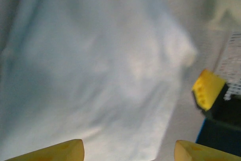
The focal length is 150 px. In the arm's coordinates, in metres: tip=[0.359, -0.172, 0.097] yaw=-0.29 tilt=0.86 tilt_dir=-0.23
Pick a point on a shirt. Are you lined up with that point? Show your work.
Shirt: pixel (99, 84)
Where the gripper would land if it went straight down: (60, 102)
Error right in the image ≈ 0.045 m
Error up in the image ≈ 0.005 m
Image right, in the arm's axes = (cos(yaw), sin(yaw)) = (cos(-0.29), sin(-0.29)) = (0.958, -0.286)
Image up, in the arm's axes = (-sin(yaw), cos(yaw)) = (0.286, 0.958)
Move = error right × image right + error up × image up = 0.045 × (0.958, -0.286) + 0.005 × (0.286, 0.958) = (0.045, -0.008) m
Goal = tip + move = (0.359, -0.172) + (0.045, -0.008) = (0.404, -0.180) m
Distance to move = √(0.045² + (-0.008)²) = 0.046 m
Lined up (within 0.02 m)? 0.046 ≥ 0.02, so no
